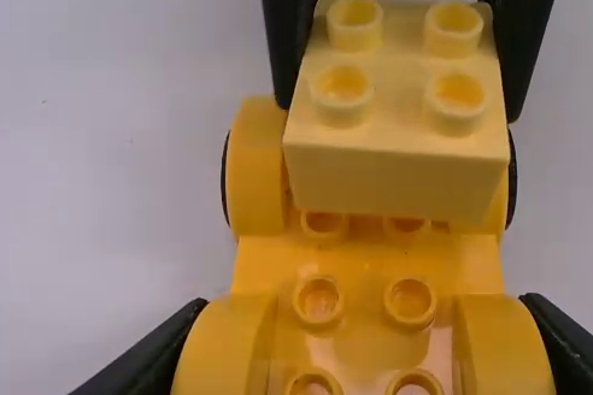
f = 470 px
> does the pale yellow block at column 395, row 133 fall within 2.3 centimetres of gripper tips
no
